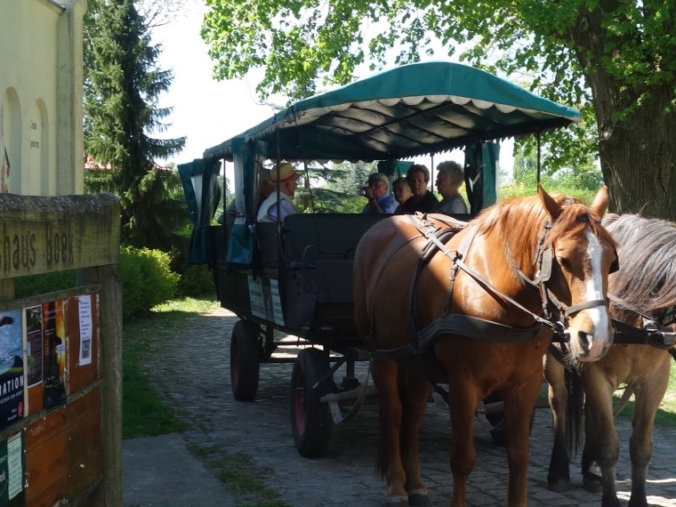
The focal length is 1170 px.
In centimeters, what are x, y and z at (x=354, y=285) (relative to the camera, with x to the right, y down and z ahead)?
(10, 19, 690)

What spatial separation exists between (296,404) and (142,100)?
21.5 m

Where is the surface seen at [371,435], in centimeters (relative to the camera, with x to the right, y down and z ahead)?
(25, 132, 852)

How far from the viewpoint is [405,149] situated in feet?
34.7

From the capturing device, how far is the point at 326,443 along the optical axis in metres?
7.59

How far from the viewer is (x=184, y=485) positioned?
6893 mm

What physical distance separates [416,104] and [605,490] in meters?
3.23

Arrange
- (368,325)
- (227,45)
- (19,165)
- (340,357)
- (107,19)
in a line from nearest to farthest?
(368,325)
(340,357)
(19,165)
(227,45)
(107,19)

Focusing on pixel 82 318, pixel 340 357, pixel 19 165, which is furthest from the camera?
pixel 19 165

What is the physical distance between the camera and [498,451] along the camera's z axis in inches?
307

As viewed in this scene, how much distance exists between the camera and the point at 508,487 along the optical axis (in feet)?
18.3

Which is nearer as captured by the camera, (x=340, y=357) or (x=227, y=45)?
(x=340, y=357)

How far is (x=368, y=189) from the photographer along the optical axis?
9.61m

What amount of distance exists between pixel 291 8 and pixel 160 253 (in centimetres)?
583

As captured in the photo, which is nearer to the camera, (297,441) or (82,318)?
(82,318)

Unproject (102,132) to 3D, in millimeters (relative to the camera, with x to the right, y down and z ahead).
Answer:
(-5531, -2868, 28103)

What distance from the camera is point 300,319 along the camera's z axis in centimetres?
765

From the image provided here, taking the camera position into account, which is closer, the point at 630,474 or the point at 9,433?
the point at 9,433

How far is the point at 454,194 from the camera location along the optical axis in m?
8.96

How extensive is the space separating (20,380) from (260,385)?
24.6ft

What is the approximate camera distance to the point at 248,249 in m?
8.96

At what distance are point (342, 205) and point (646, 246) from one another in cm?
869

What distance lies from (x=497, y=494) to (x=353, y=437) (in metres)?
2.09
